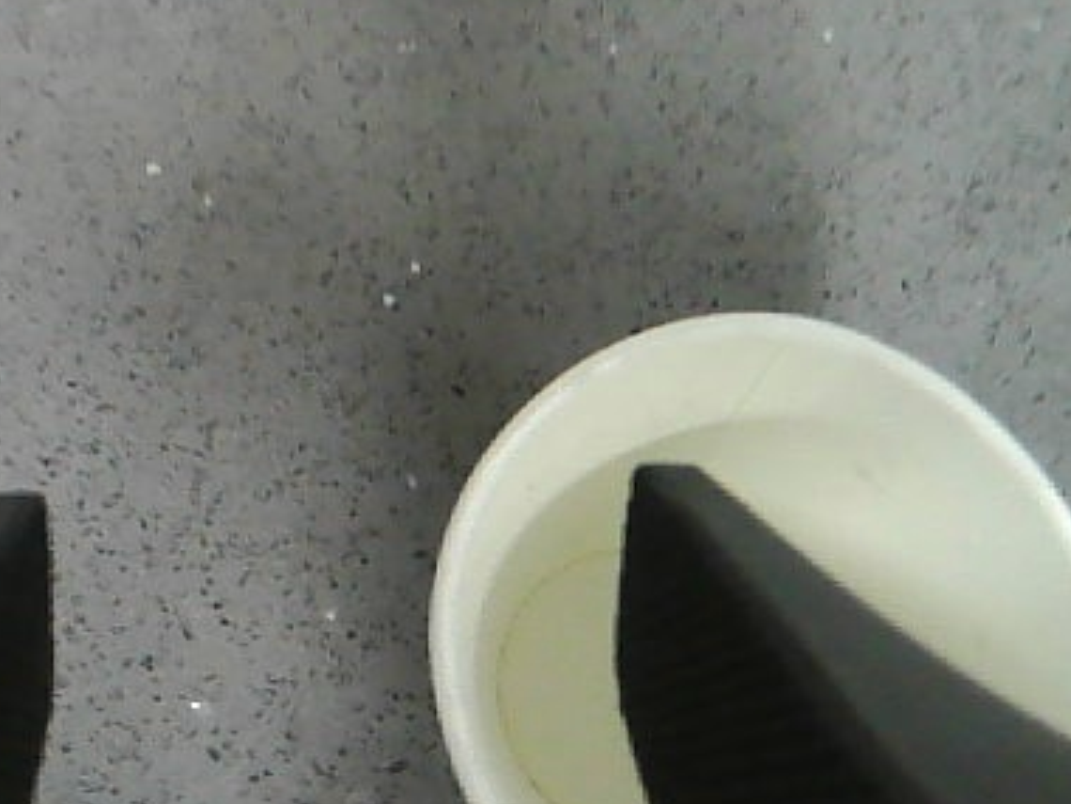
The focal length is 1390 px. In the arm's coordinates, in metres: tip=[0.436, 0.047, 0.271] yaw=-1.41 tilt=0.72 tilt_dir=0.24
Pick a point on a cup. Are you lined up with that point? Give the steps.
Cup: pixel (852, 447)
Spot straight below the gripper: (373, 657)
Gap right in the image ≈ 0.074 m
Gap up in the image ≈ 0.027 m
Image right, in the arm's axes = (cos(yaw), sin(yaw)) = (cos(-1.41), sin(-1.41)) = (0.160, -0.987)
Image up, in the arm's axes = (-sin(yaw), cos(yaw)) = (0.987, 0.160)
Move = gap right · image right + gap up · image up = 0.074 · (0.160, -0.987) + 0.027 · (0.987, 0.160) = (0.038, -0.069) m
Target = tip + move = (0.436, 0.047) + (0.038, -0.069) = (0.474, -0.022) m
Distance to move = √(0.038² + (-0.069)²) = 0.079 m
Lined up (within 0.02 m)? 0.079 ≥ 0.02, so no
